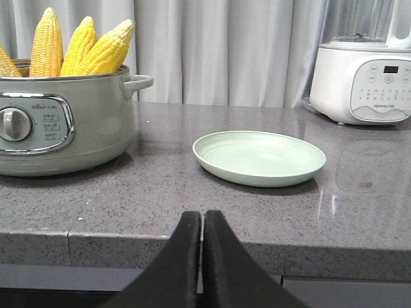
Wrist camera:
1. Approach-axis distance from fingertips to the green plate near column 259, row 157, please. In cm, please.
39.1 cm.
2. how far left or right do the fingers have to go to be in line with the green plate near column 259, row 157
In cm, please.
9.3 cm to the right.
